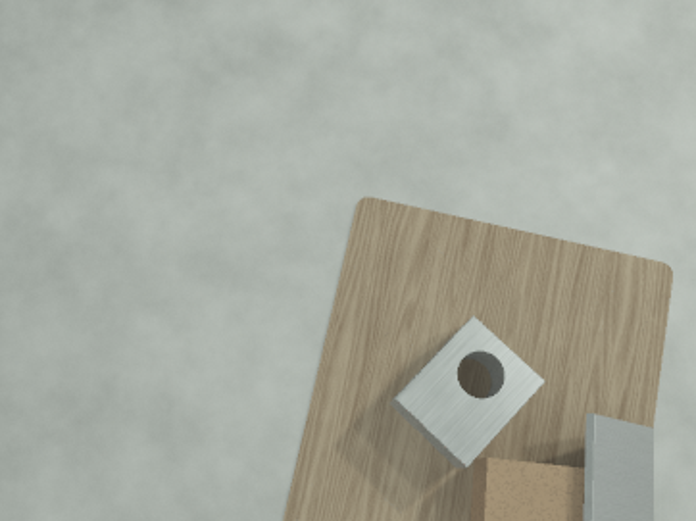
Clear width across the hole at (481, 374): 3.6cm
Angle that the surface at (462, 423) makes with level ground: 0 deg
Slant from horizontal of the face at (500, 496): 0 deg
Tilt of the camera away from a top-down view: 15 deg
